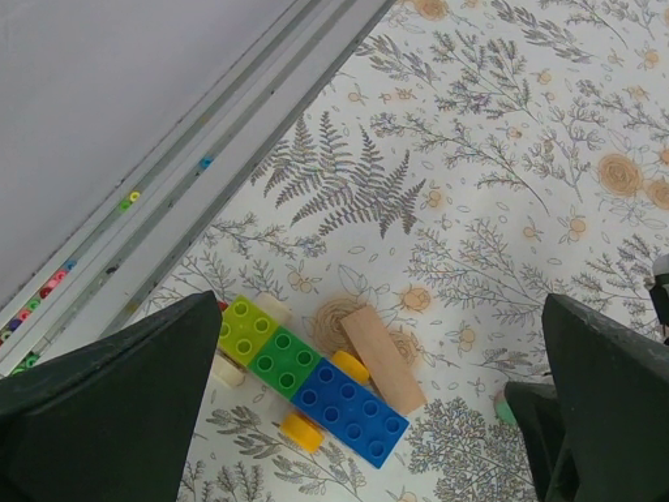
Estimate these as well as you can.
- I'd like the distance from the camera to pixel <630, 175>. Report lengths in cm.
- 44.8cm
- Looking at this photo, what's the depth of pixel <607, 438>? Report lengths in cm.
- 10.2cm
- Is it pixel <509, 367> or pixel <179, 476> that's closer to the camera?
- Pixel <179, 476>
- how far away is pixel <509, 367> from pixel <116, 213>
Report lengths in cm.
- 30.7cm
- Tell me the distance from the viewpoint to pixel <116, 213>. Report lengths in cm.
- 43.0cm
- How far from pixel <607, 438> is pixel <397, 82>? Report lengths in cm.
- 40.1cm
- Would you say pixel <221, 44> sits under 60cm away from the camera?
- Yes
